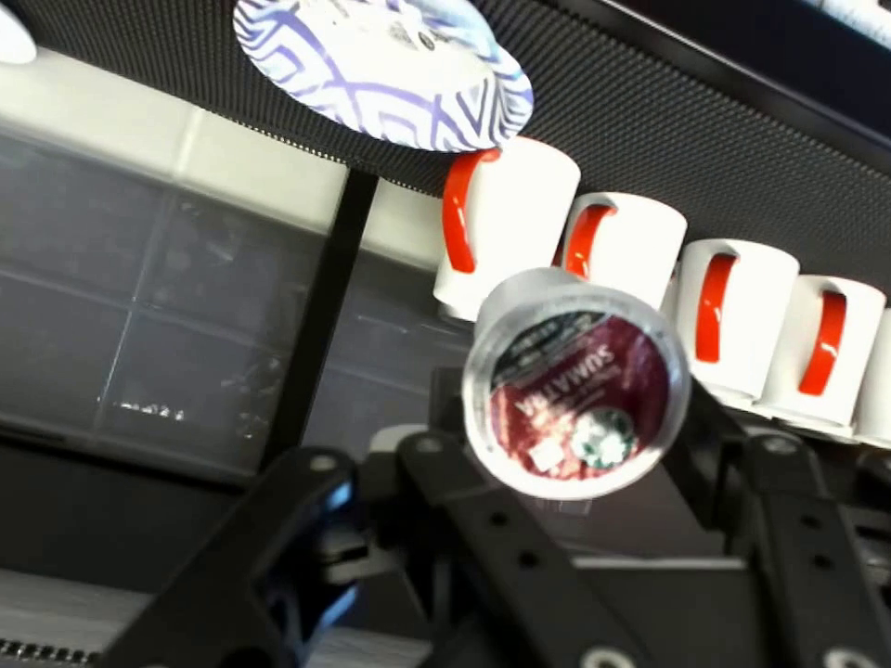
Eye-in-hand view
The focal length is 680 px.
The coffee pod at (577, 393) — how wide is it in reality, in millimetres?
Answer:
48 millimetres
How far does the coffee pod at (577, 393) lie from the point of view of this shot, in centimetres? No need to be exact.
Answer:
14 centimetres
